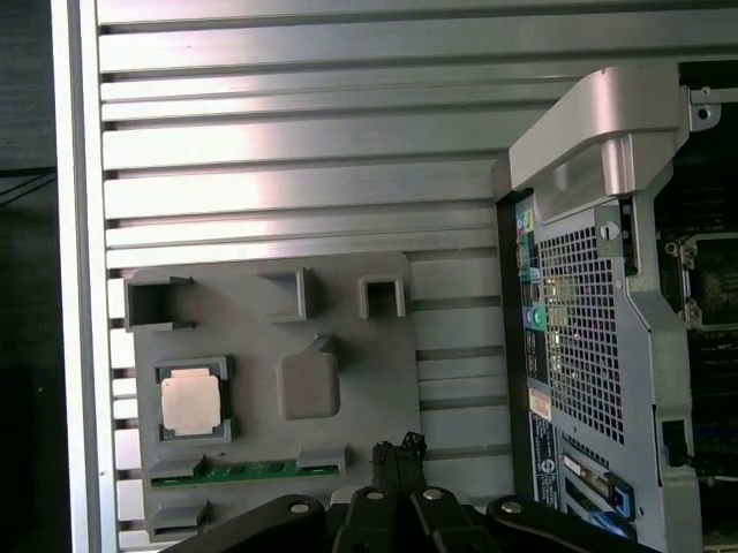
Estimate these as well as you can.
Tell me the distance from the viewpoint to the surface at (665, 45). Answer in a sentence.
That's 14.6 in.

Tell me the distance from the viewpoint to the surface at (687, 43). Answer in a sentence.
That's 14.6 in.

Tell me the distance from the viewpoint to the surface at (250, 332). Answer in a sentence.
That's 14.1 in.

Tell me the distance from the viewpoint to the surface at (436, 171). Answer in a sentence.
That's 14.5 in.

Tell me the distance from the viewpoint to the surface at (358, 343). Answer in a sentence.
That's 14.2 in.

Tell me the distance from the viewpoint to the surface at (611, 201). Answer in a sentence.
That's 8.6 in.

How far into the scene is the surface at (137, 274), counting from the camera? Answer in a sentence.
I'd estimate 13.0 in.

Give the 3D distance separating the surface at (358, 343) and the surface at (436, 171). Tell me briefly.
6.0 in or so.

